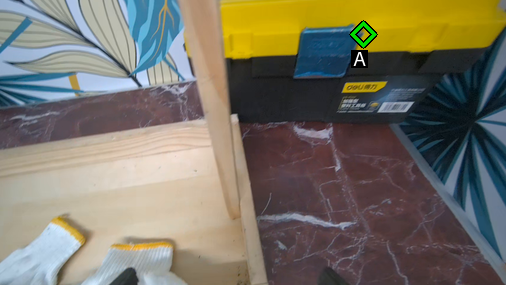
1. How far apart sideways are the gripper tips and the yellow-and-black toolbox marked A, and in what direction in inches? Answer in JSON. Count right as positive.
{"right_in": 6.0}
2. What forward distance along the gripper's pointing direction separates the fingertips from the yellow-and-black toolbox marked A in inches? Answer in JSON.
{"estimate_in": 8.0}
